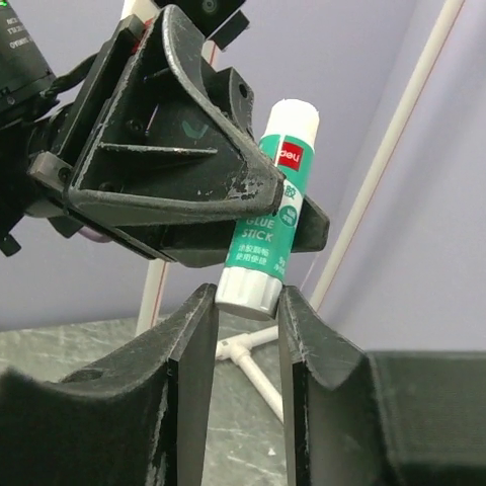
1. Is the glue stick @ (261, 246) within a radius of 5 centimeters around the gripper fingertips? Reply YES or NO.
YES.
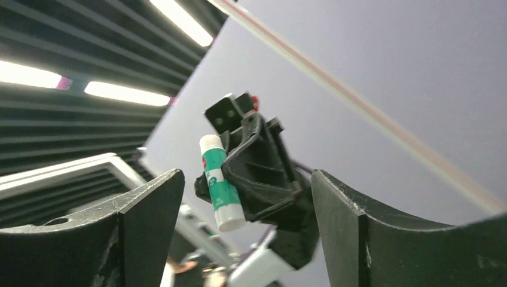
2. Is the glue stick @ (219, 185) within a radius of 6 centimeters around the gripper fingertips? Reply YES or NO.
YES.
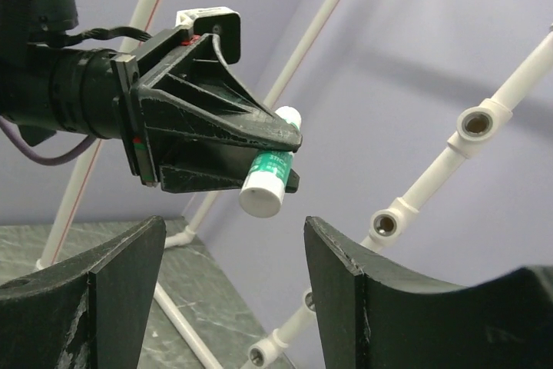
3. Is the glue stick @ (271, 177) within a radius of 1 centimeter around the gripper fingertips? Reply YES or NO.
NO.
